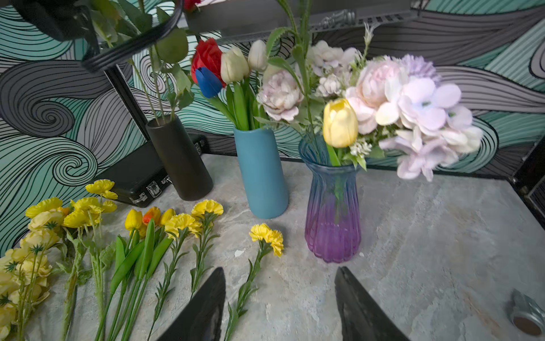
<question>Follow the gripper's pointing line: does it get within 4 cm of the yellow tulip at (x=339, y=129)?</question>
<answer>no</answer>
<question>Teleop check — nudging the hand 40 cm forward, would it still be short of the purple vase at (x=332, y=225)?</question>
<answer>no</answer>
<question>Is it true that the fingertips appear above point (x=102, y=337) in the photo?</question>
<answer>yes</answer>
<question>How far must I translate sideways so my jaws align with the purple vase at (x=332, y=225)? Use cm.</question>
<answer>8.7 to the right</answer>
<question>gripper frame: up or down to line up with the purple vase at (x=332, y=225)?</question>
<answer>down</answer>
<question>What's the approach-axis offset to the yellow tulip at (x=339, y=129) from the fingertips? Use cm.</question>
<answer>10.6</answer>
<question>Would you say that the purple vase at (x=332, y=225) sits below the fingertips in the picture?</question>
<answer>no</answer>
